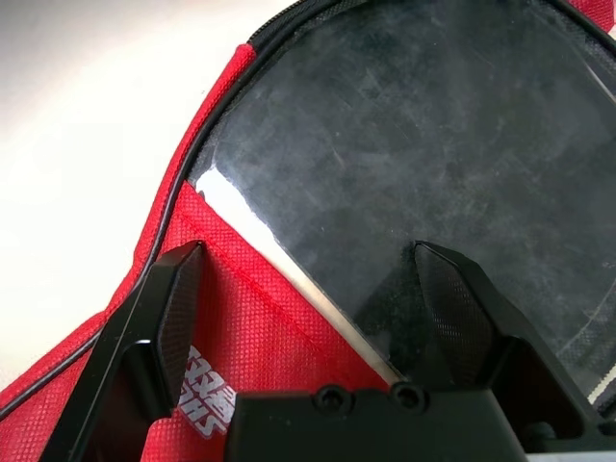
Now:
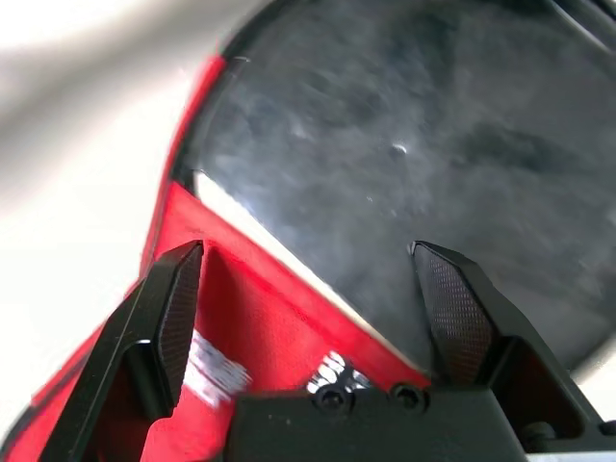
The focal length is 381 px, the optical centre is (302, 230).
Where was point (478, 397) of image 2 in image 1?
on the gripper
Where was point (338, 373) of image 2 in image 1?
hidden
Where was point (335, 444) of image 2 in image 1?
on the gripper
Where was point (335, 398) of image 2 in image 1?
on the gripper
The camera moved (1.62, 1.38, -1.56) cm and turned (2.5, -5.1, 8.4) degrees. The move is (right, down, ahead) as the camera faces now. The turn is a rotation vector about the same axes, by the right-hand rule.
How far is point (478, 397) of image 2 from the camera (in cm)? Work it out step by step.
Match in image 1: it moves with the camera, so can't triangulate
Estimated depth ≈ 6.5 cm
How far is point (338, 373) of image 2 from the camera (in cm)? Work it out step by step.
Match in image 1: hidden, so can't triangulate
Estimated depth ≈ 14.6 cm
